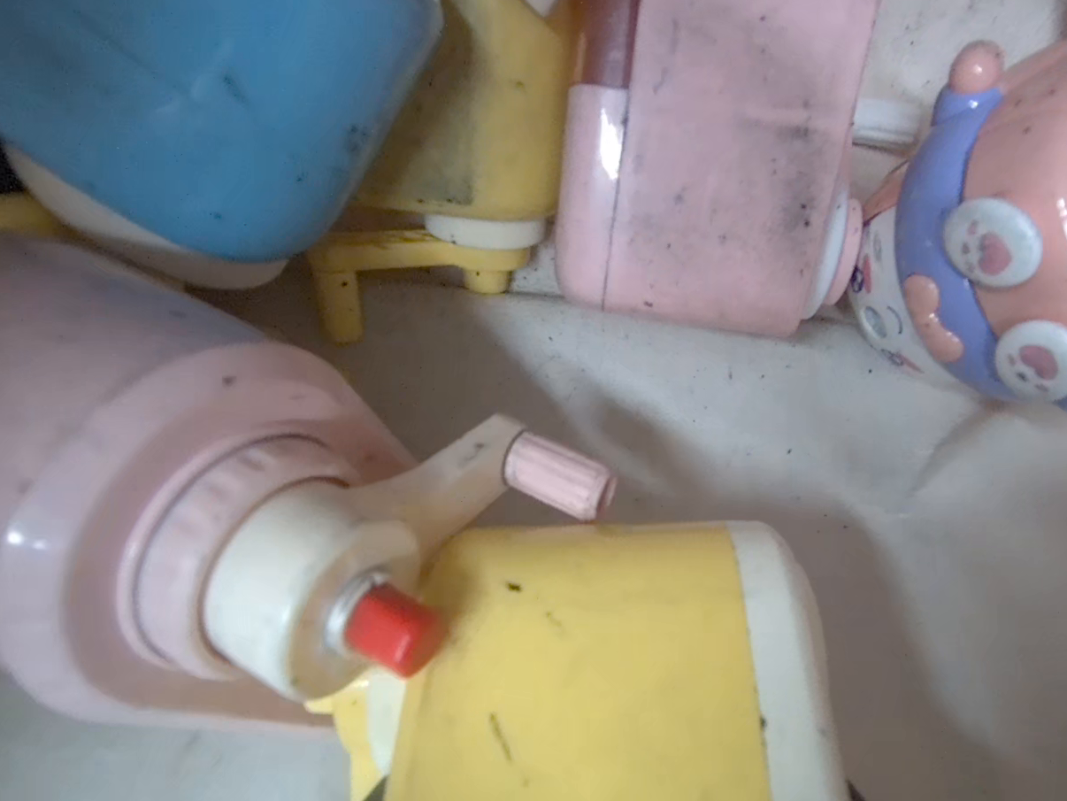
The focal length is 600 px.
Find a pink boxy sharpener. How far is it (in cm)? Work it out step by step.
Location: (705, 136)
Edge pixels: (567, 121), (850, 146)
Apparent span = sqrt((850 - 567)^2 + (146 - 121)^2) = 284 px
Physical span: about 6.6 cm
Distance = focal length * physical span / apparent span = 600 * 6.6 / 284 = 13.9 cm
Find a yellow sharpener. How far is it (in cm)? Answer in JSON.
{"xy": [577, 669], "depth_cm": 8.1}
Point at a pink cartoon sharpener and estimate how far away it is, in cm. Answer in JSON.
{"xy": [1055, 229], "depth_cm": 11.0}
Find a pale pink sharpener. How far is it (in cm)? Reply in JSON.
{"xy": [45, 467], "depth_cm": 6.7}
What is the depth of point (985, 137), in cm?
12.1
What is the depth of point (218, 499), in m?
0.072
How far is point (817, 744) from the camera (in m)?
0.075
